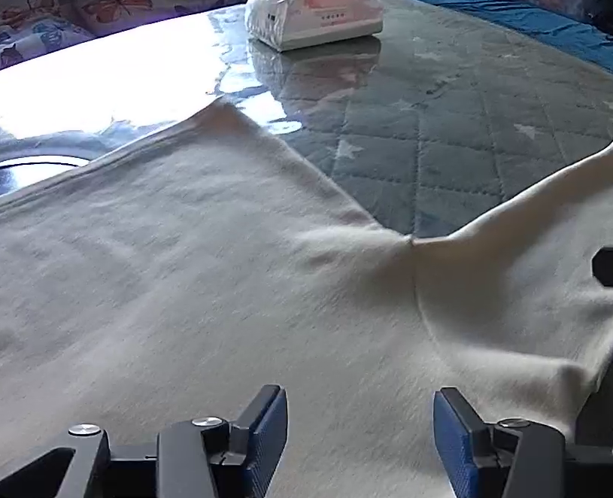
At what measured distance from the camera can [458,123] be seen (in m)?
0.399

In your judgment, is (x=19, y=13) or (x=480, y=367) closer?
(x=480, y=367)

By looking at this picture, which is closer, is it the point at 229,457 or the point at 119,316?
the point at 229,457

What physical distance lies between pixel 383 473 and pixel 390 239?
0.114 m

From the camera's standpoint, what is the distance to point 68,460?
0.279ft

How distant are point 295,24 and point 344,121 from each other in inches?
6.60

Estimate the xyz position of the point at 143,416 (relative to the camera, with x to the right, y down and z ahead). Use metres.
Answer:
(-0.064, 0.063, 0.203)

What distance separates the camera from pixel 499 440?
101 mm

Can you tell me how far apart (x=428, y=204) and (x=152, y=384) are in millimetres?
186

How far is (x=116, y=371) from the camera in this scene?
22.2 cm

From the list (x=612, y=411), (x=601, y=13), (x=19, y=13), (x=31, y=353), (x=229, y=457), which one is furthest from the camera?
(x=601, y=13)

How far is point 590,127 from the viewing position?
16.05 inches

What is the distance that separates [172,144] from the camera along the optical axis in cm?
36.4

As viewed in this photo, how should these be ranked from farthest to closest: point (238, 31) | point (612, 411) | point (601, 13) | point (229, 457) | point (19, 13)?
point (601, 13) > point (19, 13) > point (238, 31) > point (612, 411) > point (229, 457)

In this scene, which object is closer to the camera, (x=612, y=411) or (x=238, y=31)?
(x=612, y=411)

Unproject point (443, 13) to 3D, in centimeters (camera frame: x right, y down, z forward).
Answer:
(16.7, -29.8, 64.8)

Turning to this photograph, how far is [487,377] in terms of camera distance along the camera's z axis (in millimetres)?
202

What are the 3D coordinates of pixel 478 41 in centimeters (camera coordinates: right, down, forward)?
(18.5, -23.0, 56.6)

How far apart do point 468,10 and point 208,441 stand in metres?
2.012

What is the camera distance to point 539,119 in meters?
0.413

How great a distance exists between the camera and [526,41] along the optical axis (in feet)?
1.887

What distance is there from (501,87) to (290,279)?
31.3cm

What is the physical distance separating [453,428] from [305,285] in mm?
147
